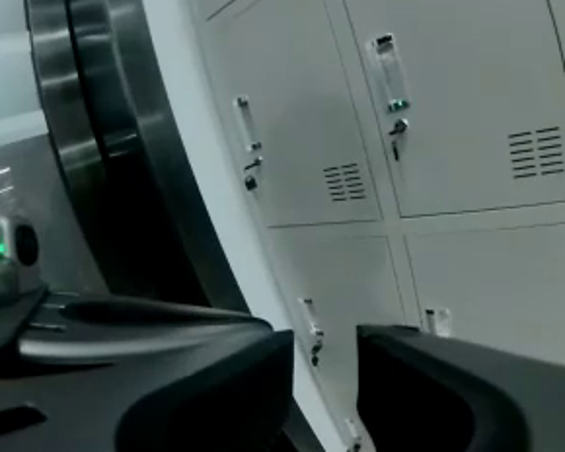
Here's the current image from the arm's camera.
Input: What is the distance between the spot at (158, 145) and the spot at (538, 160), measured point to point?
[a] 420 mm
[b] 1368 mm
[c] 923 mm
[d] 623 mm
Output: d
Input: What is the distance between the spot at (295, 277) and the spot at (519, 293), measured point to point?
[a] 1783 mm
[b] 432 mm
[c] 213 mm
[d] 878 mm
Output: b
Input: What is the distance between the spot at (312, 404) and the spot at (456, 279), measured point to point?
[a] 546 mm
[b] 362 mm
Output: a
